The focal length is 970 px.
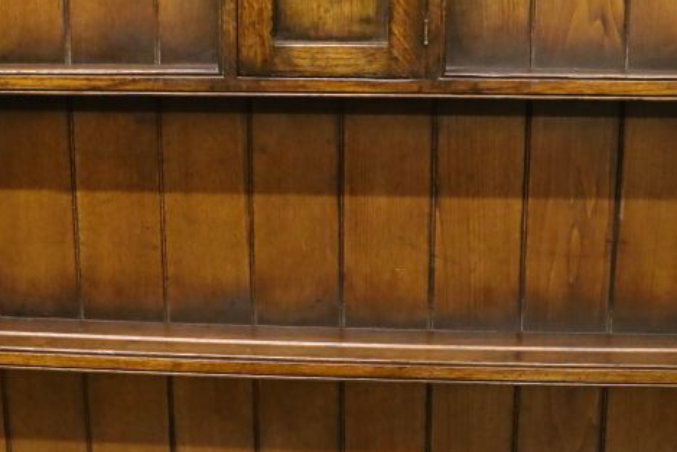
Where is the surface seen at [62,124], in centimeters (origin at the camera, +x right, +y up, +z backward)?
(-43, 16, -150)

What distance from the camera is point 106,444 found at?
5.35ft

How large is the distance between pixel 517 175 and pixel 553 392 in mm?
361

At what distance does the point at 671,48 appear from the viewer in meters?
1.38

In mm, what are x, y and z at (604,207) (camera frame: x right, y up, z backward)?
(402, 29, -1461)

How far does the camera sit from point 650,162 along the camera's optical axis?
4.72ft

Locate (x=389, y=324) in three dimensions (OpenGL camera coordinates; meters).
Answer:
(0.08, -0.15, -1.53)

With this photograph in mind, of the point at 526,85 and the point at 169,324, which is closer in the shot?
the point at 526,85

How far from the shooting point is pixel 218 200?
4.94 feet

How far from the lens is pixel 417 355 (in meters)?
1.42

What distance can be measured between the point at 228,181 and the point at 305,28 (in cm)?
32

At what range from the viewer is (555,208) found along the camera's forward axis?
4.81ft

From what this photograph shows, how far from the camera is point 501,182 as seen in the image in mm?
1463

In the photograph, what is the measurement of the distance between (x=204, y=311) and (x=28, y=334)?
268 mm

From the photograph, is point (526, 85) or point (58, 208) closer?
point (526, 85)

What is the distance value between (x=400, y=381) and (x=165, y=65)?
0.58 meters

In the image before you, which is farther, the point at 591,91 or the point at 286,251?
the point at 286,251

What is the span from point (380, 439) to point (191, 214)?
476mm

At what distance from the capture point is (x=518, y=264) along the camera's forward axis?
1493 mm

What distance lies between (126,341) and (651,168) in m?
0.83

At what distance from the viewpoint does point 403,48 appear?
1.26 meters
